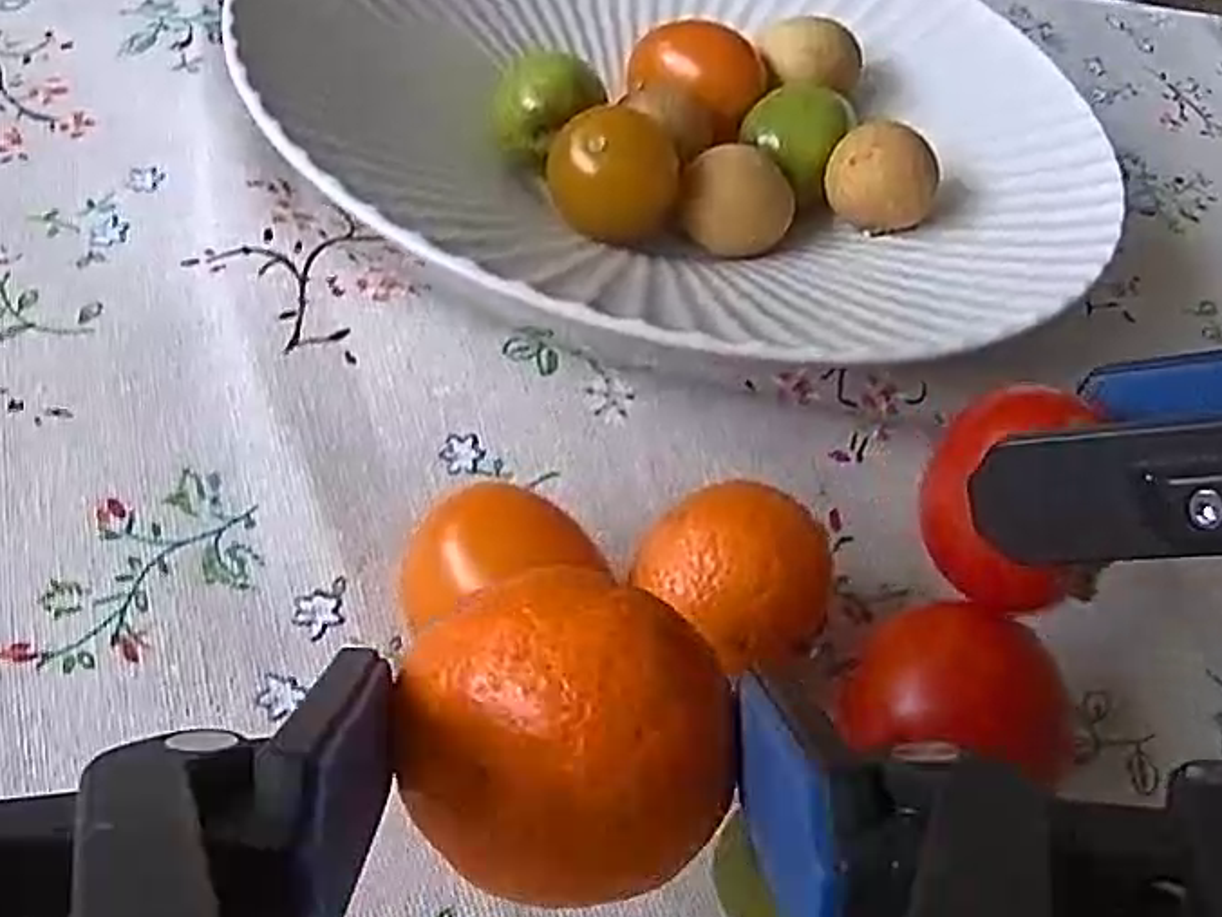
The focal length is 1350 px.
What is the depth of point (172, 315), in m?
0.26
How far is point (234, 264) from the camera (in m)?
0.27
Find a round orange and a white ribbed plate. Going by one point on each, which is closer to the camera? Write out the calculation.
Round orange: pixel (487, 530), depth ≈ 20.7 cm
White ribbed plate: pixel (385, 0), depth ≈ 31.6 cm
Depths: 20.7 < 31.6
Closer: round orange
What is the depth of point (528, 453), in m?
0.26
